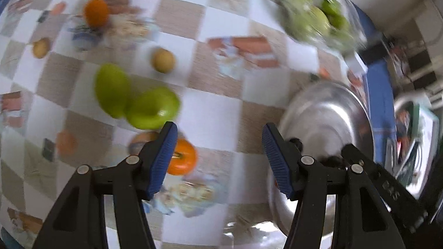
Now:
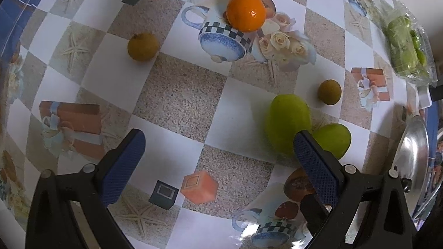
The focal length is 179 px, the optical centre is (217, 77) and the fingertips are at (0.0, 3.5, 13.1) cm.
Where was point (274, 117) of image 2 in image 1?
[98, 86]
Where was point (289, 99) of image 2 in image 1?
[105, 70]
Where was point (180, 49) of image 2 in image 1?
[61, 47]
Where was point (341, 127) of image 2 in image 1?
[162, 93]
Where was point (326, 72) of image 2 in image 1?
[170, 46]
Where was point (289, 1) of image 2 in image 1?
out of view
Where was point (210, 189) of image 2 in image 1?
[72, 144]
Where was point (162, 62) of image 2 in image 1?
[51, 57]
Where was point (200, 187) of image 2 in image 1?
[66, 142]
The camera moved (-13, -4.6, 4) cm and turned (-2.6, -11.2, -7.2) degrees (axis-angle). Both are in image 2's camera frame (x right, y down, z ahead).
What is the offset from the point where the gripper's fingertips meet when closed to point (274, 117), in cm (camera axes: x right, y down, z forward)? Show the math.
Same point in image 1: (98, 86)
Lens distortion: too large to triangulate
Depth by eye ≈ 12.6 cm
Right of the camera ≈ 4.2 cm
Down from the camera ≈ 2.9 cm
Offset = (right, down, depth) - fingertips = (4.2, 2.9, 12.6) - (0.0, 3.5, 13.1) = (4.2, -0.6, -0.5) cm
Between the fingers? maybe
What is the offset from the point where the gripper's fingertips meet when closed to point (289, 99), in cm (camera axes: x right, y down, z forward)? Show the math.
Same point in image 1: (105, 70)
Lens distortion: too large to triangulate
Depth by eye ≈ 12.6 cm
Right of the camera ≈ 5.4 cm
Down from the camera ≈ 1.6 cm
Offset = (right, down, depth) - fingertips = (5.4, 1.6, 12.6) - (0.0, 3.5, 13.1) = (5.4, -1.9, -0.5) cm
Between the fingers? no
